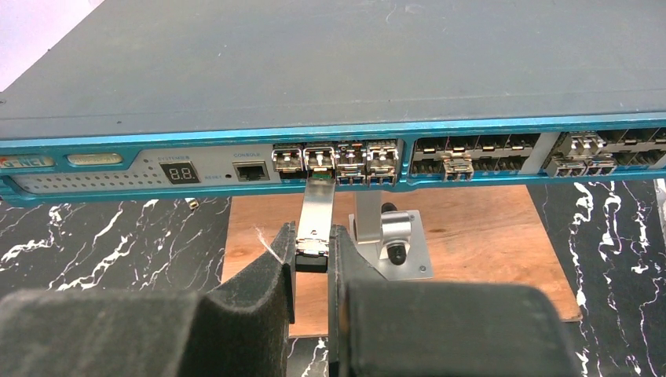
**how much further back is point [553, 242] compared to point [318, 27]
I need it in metres. A rough figure will do. Digits only.**
0.25

**Quick one: point [320, 341] or point [517, 173], which is farther out from the camera?**
point [320, 341]

**Identify the one closer to the camera: point [380, 313] or point [339, 95].**
point [380, 313]

**How far is point [48, 126] from me, looking through this camera? I need it in metres. A rough figure will do. Digits only.**
0.16

